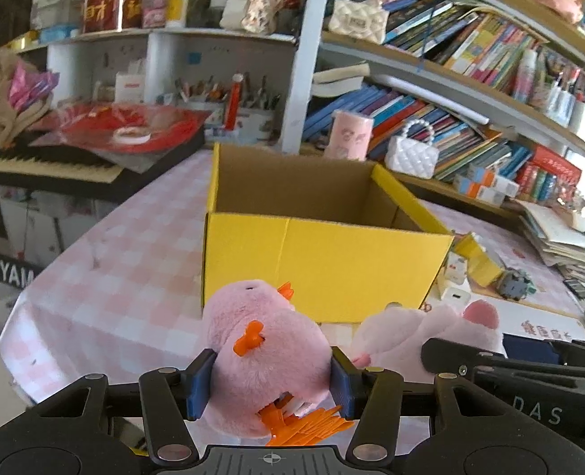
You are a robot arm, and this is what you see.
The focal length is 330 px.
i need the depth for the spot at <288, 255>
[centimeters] 29 centimeters
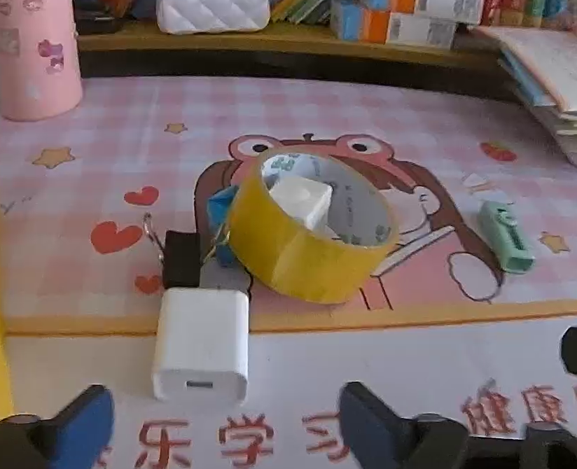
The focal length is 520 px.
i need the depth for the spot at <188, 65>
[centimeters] 58 centimeters
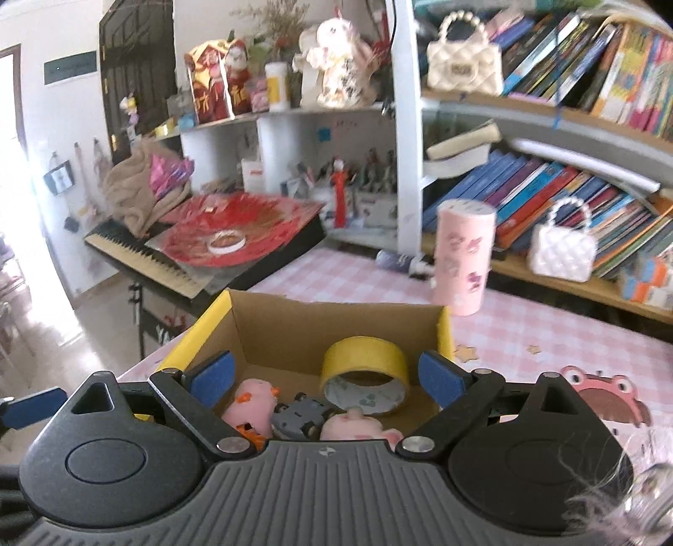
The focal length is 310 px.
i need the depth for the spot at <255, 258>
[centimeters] 57 centimeters
